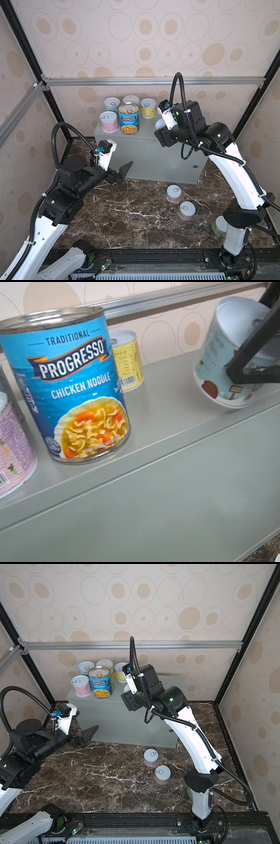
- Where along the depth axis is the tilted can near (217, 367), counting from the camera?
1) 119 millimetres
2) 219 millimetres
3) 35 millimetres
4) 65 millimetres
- 2) 219 millimetres
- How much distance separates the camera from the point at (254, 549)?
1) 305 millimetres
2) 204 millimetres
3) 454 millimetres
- 3) 454 millimetres
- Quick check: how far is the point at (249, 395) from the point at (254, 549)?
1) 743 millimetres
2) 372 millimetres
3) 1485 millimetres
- 2) 372 millimetres
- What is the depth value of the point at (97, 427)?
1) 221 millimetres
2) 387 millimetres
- 1) 221 millimetres
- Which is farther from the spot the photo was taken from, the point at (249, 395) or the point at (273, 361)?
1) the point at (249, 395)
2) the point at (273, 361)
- 1) the point at (249, 395)
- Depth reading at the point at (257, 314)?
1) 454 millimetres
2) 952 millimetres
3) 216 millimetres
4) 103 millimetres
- 3) 216 millimetres
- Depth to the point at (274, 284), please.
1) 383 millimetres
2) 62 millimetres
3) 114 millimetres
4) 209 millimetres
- 4) 209 millimetres
